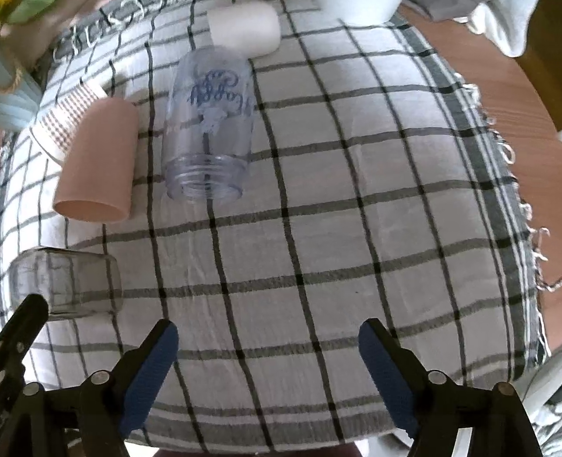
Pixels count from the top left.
Find the distance between the spot at (x=348, y=134) and the camera.
1: 22.2 centimeters
2: 72.1 centimeters
3: 40.0 centimeters
=> 1
Find the distance between the spot at (x=156, y=281) and the camera.
1: 20.9 centimeters
2: 51.9 centimeters
3: 33.0 centimeters
4: 13.3 centimeters
=> 1
Find the distance between the spot at (x=433, y=73) and the camera.
1: 22.8 centimeters
2: 38.9 centimeters
=> 1
Find the distance between the spot at (x=88, y=374) and the camera.
1: 53.2 centimeters
2: 32.2 centimeters
3: 19.5 centimeters
=> 3
Find the distance between the spot at (x=170, y=119) and the camera.
1: 17.0 centimeters
2: 27.3 centimeters
=> 1
Find the distance between the spot at (x=272, y=390) and the camera.
1: 18.3 centimeters
2: 33.3 centimeters
3: 60.5 centimeters
4: 10.1 centimeters
=> 1
